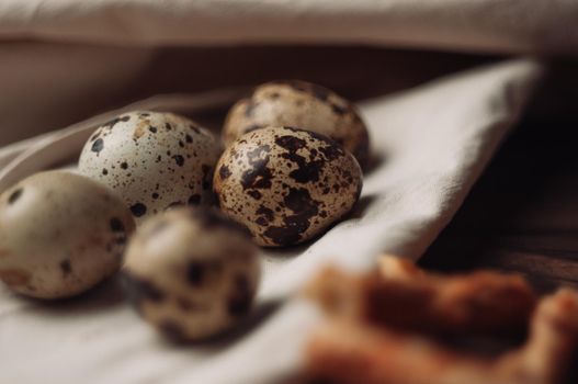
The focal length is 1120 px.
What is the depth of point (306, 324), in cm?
19.5
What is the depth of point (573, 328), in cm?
18.9
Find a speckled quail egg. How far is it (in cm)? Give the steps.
Position in the image: (286, 183)
Edges: (214, 184), (361, 183)
Size in pixels = sqrt((361 - 214)**2 + (184 - 183)**2) = 147 px
Physical size ~ 3.1 cm
Distance from the camera = focal length * physical size / size in pixels = 1120 * 3.1 / 147 = 23.6 cm
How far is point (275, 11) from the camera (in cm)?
30.6
